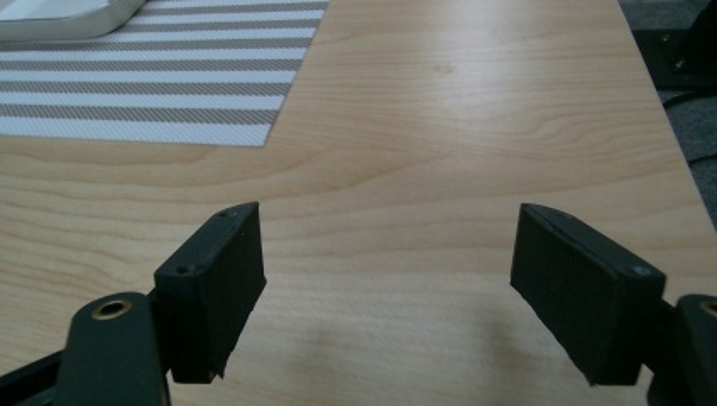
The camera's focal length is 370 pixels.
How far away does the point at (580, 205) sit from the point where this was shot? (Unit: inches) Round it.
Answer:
approximately 5 inches
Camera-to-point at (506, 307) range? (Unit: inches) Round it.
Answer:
approximately 5 inches
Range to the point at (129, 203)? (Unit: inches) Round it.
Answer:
approximately 7 inches
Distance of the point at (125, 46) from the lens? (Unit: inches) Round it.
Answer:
approximately 10 inches
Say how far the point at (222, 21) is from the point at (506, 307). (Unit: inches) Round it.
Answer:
approximately 10 inches
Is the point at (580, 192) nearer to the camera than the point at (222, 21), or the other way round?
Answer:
the point at (580, 192)
